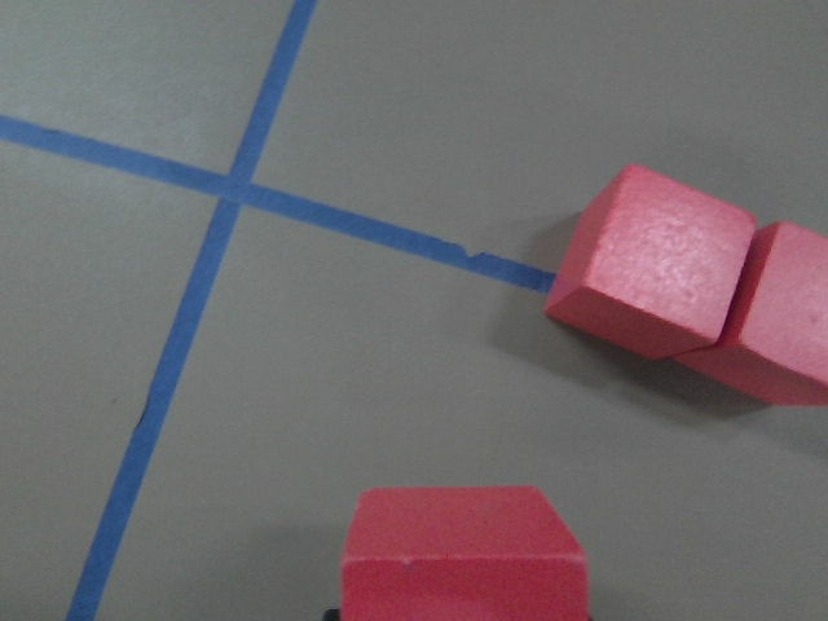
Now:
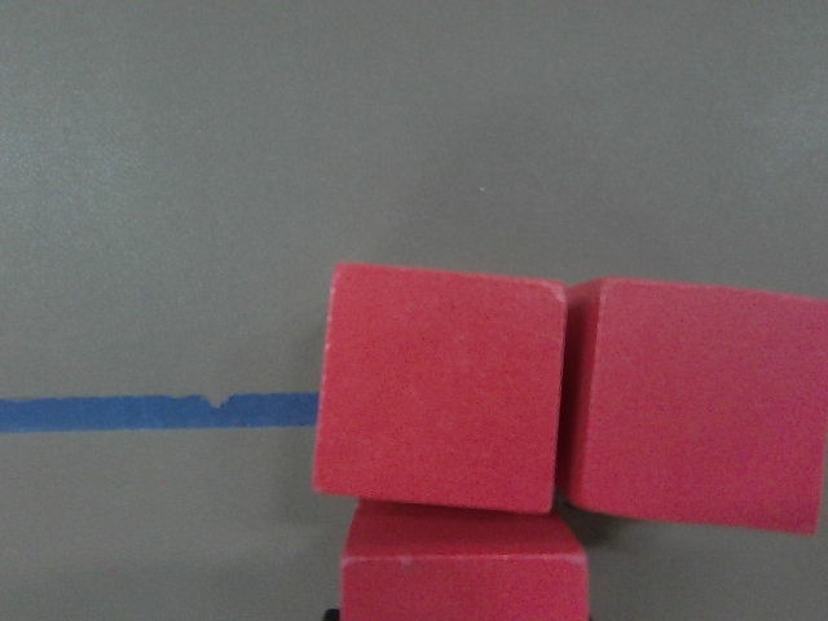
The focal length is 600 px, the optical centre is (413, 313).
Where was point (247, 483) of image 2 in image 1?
[475, 311]
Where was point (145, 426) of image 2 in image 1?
[419, 253]
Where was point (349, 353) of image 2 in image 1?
[623, 217]
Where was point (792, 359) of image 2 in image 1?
out of view
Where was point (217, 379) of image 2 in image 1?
[476, 239]
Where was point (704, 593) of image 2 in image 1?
[758, 485]
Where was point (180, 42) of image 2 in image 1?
[515, 25]
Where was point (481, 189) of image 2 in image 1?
[680, 177]
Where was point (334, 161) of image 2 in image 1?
[591, 128]
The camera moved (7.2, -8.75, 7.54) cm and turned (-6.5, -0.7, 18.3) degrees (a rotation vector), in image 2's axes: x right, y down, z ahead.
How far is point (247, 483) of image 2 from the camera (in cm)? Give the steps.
In image 1: (475, 311)
Lens distortion: small
Without the rotation = (475, 311) rotated by (6.5, 0.7, -18.3) degrees = (468, 223)
Shift in y = 223 - 483 = -260 px
Pixels from centre = 223 - 313 = -90 px
Depth = (focal length · move down - pixels from centre · move ahead) / shift = (600 · (-8.75) - (-90) · 7.54) / (-260) = (-5250 - (-678.6)) / (-260) = -4571.4 / (-260) = 17.6 cm
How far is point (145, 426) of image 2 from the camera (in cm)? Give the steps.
In image 1: (419, 253)
Lens distortion: small
Without the rotation = (419, 253) rotated by (6.5, 0.7, -18.3) degrees = (396, 184)
Shift in x = 396 - 145 = 251 px
Pixels from centre = 396 - 413 = -17 px
Depth = (focal length · move right - pixels from centre · move ahead) / shift = (600 · 7.2 - (-17) · 7.54) / 251 = (4320 - (-128.18)) / 251 = 4448.18 / 251 = 17.7 cm
